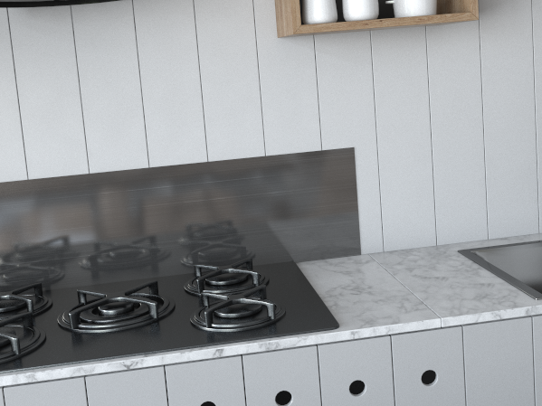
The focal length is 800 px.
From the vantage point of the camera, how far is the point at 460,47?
2142 millimetres

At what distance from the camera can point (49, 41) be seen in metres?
1.99

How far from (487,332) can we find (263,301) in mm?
469

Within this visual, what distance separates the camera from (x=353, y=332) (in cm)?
163

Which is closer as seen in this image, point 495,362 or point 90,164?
point 495,362

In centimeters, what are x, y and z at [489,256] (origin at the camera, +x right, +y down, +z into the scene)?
(58, 14, 213)

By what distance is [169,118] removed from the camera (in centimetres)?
206

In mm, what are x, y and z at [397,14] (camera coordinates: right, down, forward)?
(305, -458, 1915)

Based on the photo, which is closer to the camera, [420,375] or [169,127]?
[420,375]

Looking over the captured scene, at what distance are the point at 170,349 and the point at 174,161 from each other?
0.63 meters

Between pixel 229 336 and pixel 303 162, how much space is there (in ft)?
2.14

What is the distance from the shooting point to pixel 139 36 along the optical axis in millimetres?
2017

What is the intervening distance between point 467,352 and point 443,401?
0.37 ft

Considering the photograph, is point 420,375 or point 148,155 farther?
point 148,155

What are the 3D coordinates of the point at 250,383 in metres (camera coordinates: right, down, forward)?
(-0.04, 0.36, 1.61)

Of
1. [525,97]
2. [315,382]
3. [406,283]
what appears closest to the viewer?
[315,382]

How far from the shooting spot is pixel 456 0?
1.96 metres

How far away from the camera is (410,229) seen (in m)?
2.21

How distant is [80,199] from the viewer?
2.06 metres

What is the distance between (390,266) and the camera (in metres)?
2.06

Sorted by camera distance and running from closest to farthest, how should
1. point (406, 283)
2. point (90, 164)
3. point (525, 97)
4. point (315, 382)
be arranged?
point (315, 382)
point (406, 283)
point (90, 164)
point (525, 97)

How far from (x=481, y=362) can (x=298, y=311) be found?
40cm

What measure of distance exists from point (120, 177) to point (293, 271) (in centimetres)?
51
